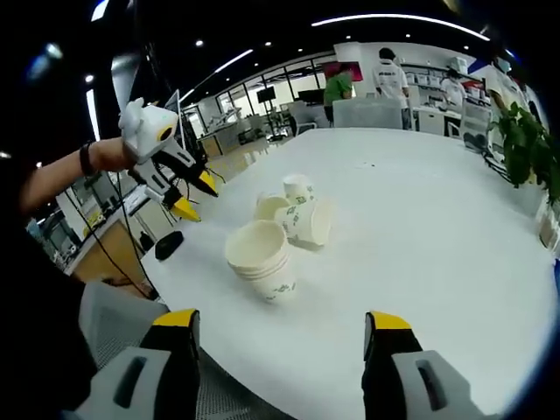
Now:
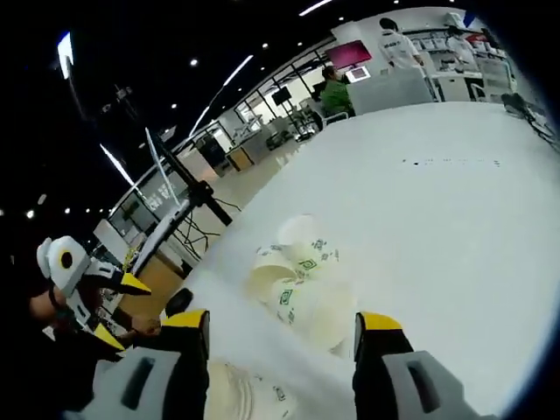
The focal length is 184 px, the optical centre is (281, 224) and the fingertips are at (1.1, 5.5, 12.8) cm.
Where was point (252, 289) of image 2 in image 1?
[255, 216]
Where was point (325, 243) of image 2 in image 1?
[312, 190]
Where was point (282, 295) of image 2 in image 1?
[288, 210]
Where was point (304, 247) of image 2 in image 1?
[301, 187]
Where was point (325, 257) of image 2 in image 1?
[311, 198]
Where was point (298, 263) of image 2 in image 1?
[295, 198]
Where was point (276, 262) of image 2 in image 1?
[280, 195]
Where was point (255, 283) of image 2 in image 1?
[261, 210]
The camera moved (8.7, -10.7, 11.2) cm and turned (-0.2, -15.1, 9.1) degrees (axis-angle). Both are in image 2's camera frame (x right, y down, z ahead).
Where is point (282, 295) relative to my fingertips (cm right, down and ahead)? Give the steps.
In image 1: (288, 210)
Lens distortion: small
Without the rotation = (288, 210) rotated by (0.2, 15.1, -9.1) degrees = (336, 204)
Parallax in y = 204 − 295 = -91 px
Pixels from centre = 204 − 224 = -20 px
Depth = (focal length × move down − pixels from centre × move ahead) ÷ parallax = (184 × (-10.7) − (-20) × 11.2) ÷ (-91) = (-1968.8 − (-224)) ÷ (-91) = -1744.8 ÷ (-91) = 19.2 cm
Right of the camera ≈ 0.1 cm
Down from the camera ≈ 7.8 cm
From the fingertips = (right, down, depth) − fingertips = (0.1, 7.8, 19.2) − (1.1, 5.5, 12.8) = (-1.0, 2.3, 6.4) cm
Between the fingers? no
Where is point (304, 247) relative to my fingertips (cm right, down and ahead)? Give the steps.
In image 1: (301, 187)
Lens distortion: small
Without the rotation = (301, 187) rotated by (0.2, 15.1, -9.1) degrees = (346, 177)
Parallax in y = 177 − 247 = -70 px
Pixels from centre = 177 − 224 = -47 px
Depth = (focal length × move down − pixels from centre × move ahead) ÷ parallax = (184 × (-10.7) − (-47) × 11.2) ÷ (-70) = (-1968.8 − (-526.4)) ÷ (-70) = -1442.4 ÷ (-70) = 20.6 cm
Right of the camera = (x − centre x) × depth ÷ focal length = (304 − 281) × 20.6 ÷ 184 = 2.6 cm
Down from the camera = (y − centre y) × depth ÷ focal length = (247 − 224) × 20.6 ÷ 184 = 2.6 cm
From the fingertips = (right, down, depth) − fingertips = (2.6, 2.6, 20.6) − (1.1, 5.5, 12.8) = (1.5, -2.9, 7.8) cm
Between the fingers? no
